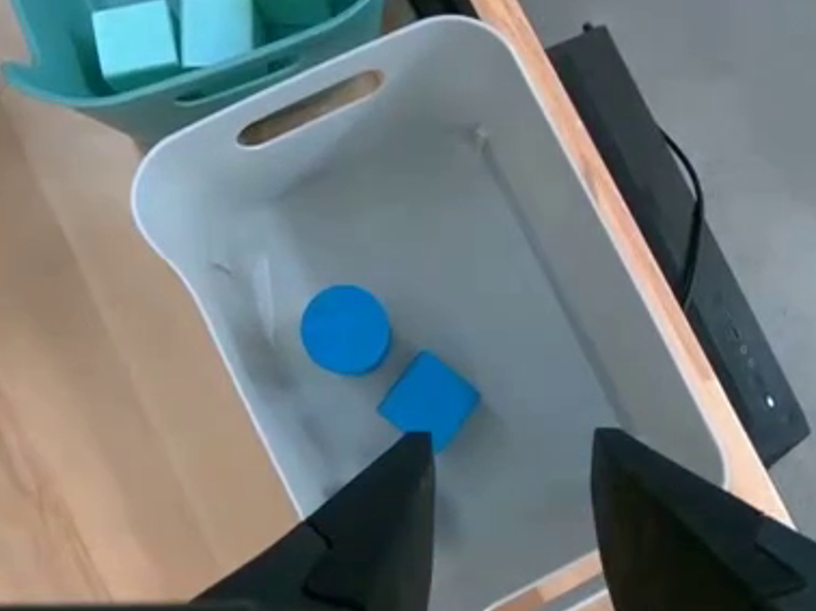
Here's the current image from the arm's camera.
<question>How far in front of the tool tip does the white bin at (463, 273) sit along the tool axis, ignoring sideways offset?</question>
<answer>20.9cm</answer>
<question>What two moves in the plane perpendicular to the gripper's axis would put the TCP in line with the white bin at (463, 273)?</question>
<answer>left: 0.7cm; down: 2.8cm</answer>
